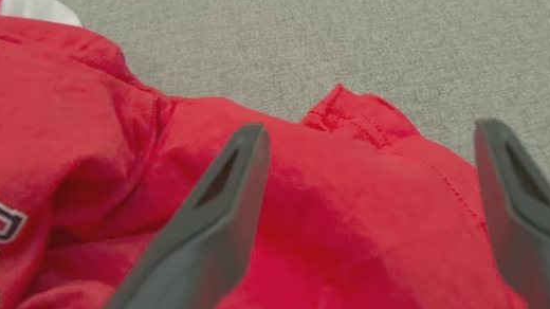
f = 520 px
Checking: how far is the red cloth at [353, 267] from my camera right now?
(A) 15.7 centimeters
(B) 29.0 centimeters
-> A
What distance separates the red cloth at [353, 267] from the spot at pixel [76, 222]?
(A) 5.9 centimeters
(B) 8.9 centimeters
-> B
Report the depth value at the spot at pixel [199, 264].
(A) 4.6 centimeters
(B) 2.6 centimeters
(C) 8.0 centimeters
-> C
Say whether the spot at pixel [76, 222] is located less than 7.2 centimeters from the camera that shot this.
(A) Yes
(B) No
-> B
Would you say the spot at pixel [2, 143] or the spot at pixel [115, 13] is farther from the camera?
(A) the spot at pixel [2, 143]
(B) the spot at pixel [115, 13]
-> B
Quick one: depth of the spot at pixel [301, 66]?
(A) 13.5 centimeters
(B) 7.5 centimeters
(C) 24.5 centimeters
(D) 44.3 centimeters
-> C
